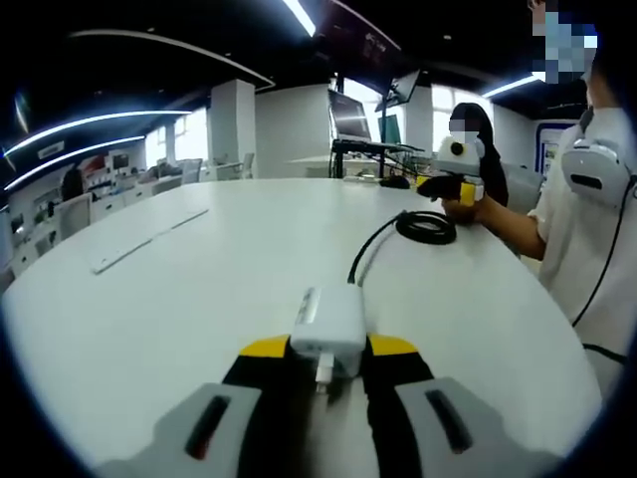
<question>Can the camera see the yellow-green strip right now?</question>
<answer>no</answer>
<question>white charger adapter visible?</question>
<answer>yes</answer>
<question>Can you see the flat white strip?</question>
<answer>yes</answer>
